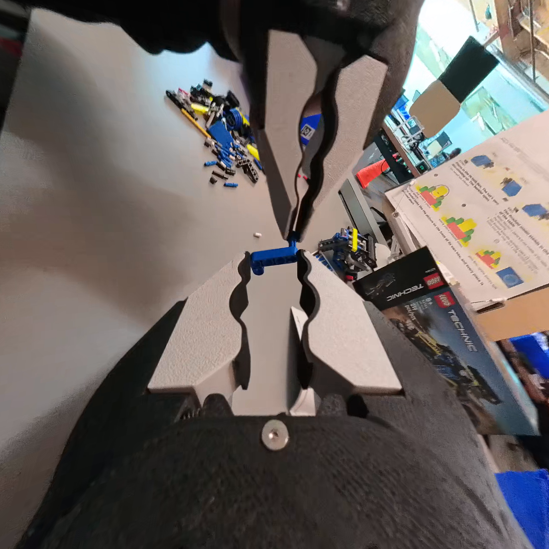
Q: What depth does the camera see the point at (499,83) at, in centimetres?
A: 457.7 cm.
Q: distance camera the point at (108,380)
Use centimetres.
A: Maybe 6.4 cm.
Q: Can you tell how far the point at (364,317) is from the camera, in centimetres?
A: Maybe 8.5 cm.
Q: distance camera the point at (34,314)
Use centimetres.
A: Approximately 15.5 cm.
Q: Depth to the point at (378,356), please. Use centimetres.
A: Roughly 7.1 cm from the viewpoint.
Q: What's the camera's distance to the point at (13,449), in centimetres?
A: 12.6 cm from the camera.
